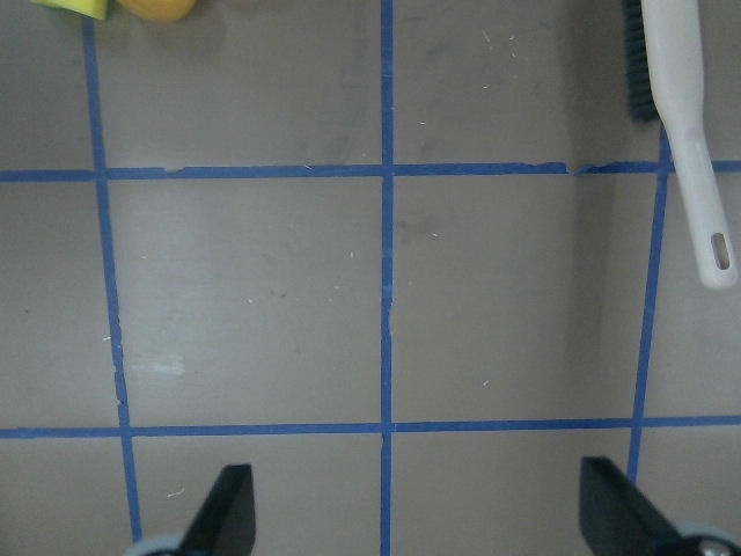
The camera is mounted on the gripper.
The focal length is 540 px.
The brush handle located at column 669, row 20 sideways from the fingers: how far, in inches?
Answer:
right by 7.7
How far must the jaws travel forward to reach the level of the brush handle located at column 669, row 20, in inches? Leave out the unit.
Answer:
9.6
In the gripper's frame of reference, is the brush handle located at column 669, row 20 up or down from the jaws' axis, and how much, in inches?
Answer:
up by 8.6
